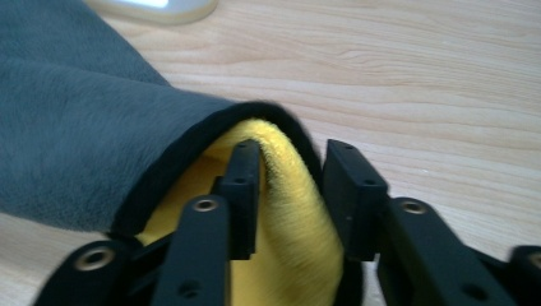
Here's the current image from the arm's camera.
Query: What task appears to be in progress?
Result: Gripping and folding a cloth
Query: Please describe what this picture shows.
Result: The black jaws of a gripper are positioned around the folded edge of a two-sided cloth, grey-blue on one side and yellow on the other with black edging, on a light wood-grain surface.
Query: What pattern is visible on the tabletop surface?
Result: The surface has a pale wood-grain pattern with fine streaks.
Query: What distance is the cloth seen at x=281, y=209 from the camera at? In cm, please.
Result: 9.3 cm
